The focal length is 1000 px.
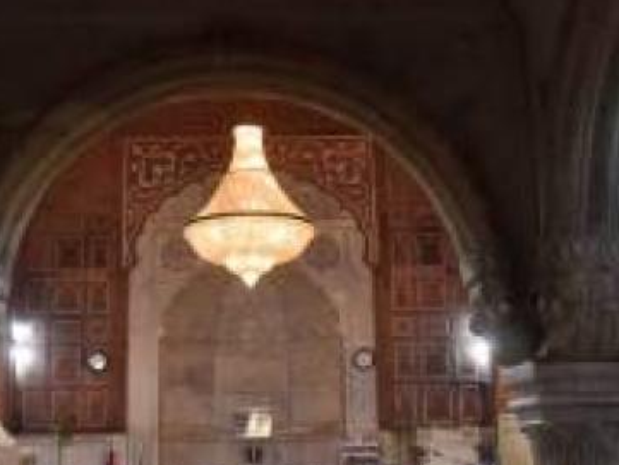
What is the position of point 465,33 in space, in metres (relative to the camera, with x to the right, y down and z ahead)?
(0.43, -0.55, 2.82)

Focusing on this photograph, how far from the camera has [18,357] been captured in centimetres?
1291

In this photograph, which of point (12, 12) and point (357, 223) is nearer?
point (12, 12)

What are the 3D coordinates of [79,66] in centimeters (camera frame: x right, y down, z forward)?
(-63, -45, 271)

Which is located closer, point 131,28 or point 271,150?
point 131,28

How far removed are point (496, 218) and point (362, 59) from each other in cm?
57

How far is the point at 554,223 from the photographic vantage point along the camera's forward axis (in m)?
2.56

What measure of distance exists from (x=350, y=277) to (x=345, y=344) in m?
0.90

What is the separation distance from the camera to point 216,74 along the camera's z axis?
2.82 meters

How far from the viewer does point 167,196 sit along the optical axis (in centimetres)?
1336

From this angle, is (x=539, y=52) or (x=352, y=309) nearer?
(x=539, y=52)

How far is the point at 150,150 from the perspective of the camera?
13.4 meters

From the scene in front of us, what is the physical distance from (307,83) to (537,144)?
64 cm

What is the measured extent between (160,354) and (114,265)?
138cm

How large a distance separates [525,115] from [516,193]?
0.21m

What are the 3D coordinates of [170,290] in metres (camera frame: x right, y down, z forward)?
(-1.89, 0.79, 13.43)

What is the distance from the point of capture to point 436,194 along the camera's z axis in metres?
2.82

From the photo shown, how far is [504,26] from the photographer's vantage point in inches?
111

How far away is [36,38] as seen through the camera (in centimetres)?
270

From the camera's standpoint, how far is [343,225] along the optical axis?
1361 centimetres

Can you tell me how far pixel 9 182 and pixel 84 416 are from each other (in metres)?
10.8
